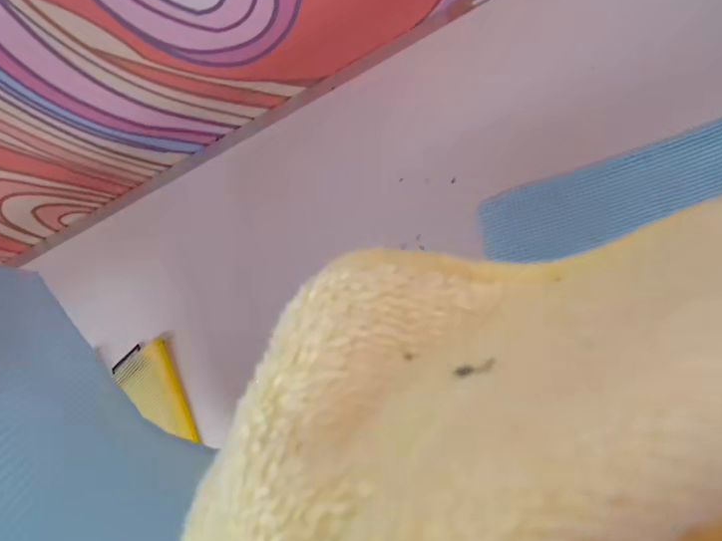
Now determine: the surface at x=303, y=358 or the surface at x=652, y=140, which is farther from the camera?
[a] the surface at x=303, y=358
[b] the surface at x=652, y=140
[b]
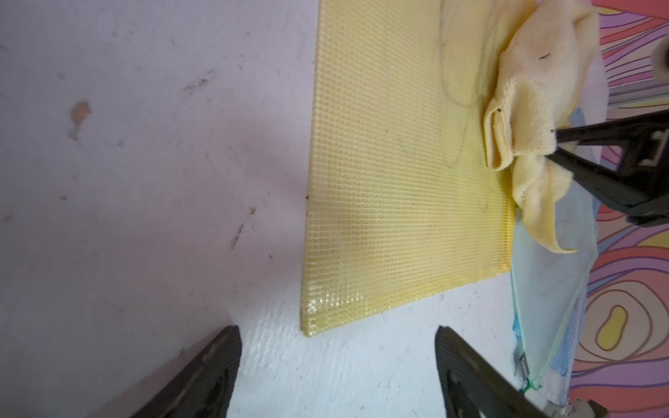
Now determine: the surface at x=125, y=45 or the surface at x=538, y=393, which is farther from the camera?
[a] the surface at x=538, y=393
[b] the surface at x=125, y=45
[a]
